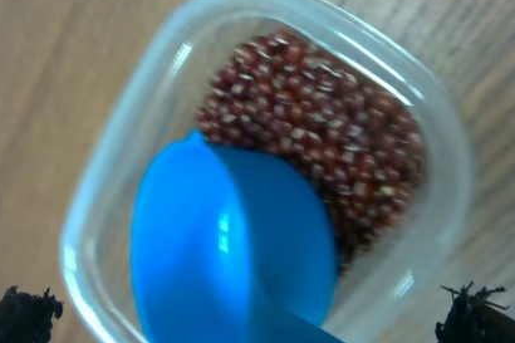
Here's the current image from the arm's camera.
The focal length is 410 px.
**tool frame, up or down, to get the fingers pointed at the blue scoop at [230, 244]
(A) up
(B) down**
B

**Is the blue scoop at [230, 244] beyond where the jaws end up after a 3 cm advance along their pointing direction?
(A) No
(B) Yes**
B

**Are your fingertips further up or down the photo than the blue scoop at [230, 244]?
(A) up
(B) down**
B

